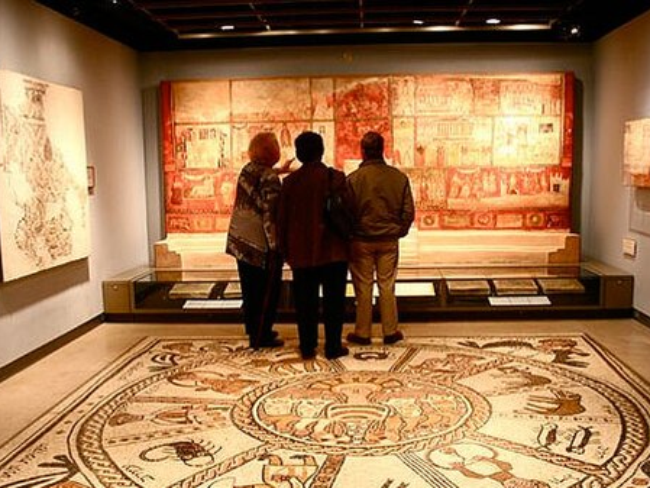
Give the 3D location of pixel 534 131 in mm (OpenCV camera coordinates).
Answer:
(2239, -1205, 6824)

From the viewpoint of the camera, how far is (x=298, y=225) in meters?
4.50

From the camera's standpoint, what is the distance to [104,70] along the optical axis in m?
6.28

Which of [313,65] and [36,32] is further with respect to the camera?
[313,65]

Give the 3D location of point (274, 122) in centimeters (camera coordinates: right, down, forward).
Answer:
(-54, -131, 698)

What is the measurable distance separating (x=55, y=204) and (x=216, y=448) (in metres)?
2.74

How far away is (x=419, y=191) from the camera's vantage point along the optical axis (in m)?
6.98

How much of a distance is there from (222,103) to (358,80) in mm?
1483

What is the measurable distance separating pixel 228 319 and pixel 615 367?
3.34m

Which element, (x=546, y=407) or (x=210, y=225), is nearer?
(x=546, y=407)

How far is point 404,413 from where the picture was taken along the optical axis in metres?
3.68

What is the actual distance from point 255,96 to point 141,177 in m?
1.54

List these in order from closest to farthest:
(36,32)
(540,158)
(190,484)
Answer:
(190,484), (36,32), (540,158)

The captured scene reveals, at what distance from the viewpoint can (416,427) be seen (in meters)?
3.48

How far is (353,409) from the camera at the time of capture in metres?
3.76

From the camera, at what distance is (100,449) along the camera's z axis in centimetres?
332

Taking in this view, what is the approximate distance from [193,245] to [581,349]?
4034 mm

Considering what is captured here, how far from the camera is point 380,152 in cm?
483

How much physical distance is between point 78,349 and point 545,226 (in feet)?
15.7

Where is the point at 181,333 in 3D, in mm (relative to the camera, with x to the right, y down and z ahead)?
(-1244, 780, 5668)

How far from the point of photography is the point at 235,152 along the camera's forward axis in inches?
278

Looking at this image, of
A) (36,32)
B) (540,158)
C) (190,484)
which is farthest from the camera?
(540,158)

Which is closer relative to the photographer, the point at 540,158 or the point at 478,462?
the point at 478,462
